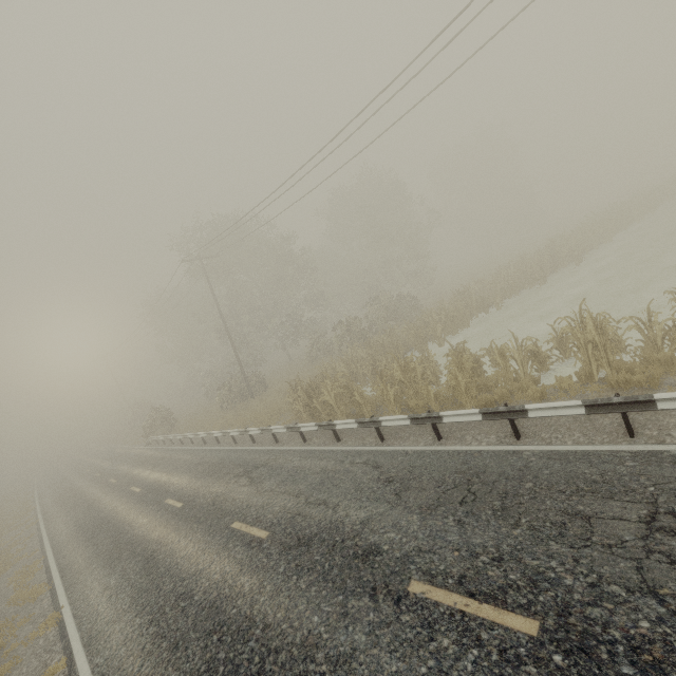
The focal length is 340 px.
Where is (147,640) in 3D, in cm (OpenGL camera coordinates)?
(-368, -583, -652)

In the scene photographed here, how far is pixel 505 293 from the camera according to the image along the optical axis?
22203 millimetres

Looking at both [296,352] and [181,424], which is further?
[296,352]

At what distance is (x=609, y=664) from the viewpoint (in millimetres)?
3285

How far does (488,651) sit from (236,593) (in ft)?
15.8

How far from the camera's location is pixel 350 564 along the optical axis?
596 cm

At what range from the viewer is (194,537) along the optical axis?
945cm

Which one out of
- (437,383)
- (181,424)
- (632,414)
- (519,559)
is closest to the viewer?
(519,559)

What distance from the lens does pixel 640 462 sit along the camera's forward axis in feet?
17.8

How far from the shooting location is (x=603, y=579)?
4.01 meters

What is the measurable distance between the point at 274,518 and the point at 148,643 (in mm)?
3166

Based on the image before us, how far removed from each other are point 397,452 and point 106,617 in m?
7.89

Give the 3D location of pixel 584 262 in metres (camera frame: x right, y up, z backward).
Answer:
(16.94, 5.19, -23.22)

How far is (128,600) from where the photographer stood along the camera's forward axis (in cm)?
807

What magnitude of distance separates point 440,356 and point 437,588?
14.1 m

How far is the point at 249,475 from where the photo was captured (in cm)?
1198

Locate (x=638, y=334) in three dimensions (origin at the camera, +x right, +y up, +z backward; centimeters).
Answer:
(1019, 13, -1146)

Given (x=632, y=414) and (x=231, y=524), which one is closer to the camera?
(x=632, y=414)

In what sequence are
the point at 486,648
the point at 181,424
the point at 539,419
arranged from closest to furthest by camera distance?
the point at 486,648
the point at 539,419
the point at 181,424

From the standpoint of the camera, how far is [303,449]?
485 inches

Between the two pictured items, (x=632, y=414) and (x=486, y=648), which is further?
(x=632, y=414)
